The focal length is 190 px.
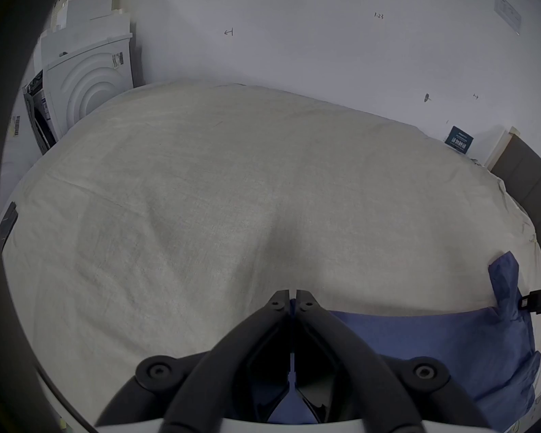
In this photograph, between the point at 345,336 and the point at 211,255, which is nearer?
the point at 345,336

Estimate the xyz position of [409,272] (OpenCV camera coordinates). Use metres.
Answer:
(0.202, 0.086, 0.226)

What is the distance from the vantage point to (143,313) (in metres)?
0.174

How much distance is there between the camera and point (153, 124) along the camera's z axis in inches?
16.86

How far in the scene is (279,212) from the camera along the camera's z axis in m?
0.277

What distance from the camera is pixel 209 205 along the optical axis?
0.904 feet

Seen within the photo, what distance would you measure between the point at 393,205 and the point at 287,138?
0.888ft

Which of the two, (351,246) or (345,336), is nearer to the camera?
(345,336)

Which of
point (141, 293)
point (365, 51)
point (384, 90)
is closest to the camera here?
point (141, 293)

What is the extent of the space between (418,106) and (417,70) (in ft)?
0.599

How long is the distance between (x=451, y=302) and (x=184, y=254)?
0.399 meters

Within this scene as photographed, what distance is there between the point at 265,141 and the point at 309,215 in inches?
8.27

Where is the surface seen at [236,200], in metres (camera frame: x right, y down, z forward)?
(-0.051, -0.024, 0.285)

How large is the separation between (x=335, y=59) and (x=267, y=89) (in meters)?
0.332

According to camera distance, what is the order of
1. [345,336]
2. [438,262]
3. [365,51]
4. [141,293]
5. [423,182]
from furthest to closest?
[365,51] > [423,182] > [438,262] > [141,293] > [345,336]

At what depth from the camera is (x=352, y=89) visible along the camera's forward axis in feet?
2.261

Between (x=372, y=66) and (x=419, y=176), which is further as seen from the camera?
(x=372, y=66)

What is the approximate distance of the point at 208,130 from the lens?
411 millimetres

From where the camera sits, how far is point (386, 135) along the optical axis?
527 mm

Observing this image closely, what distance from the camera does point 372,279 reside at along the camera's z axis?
220 millimetres

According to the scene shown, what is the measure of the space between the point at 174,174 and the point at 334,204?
0.278 meters

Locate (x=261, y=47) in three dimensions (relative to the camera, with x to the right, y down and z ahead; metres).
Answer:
(-0.065, -0.760, 0.650)

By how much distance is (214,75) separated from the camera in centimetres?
79.9
